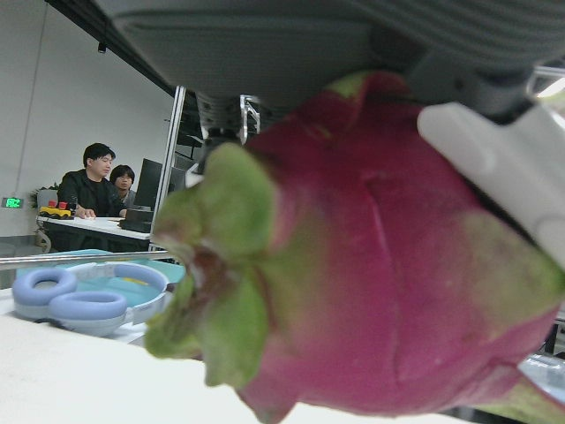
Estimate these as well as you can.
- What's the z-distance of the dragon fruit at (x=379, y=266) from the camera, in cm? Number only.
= 7.1
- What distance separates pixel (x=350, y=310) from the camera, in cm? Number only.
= 7.1
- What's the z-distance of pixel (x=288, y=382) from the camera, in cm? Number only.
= 7.7
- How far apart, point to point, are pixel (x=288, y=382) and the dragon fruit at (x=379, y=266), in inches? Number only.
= 1.1
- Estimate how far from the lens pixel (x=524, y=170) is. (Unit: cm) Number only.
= 7.0
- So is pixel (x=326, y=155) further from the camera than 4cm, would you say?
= Yes.
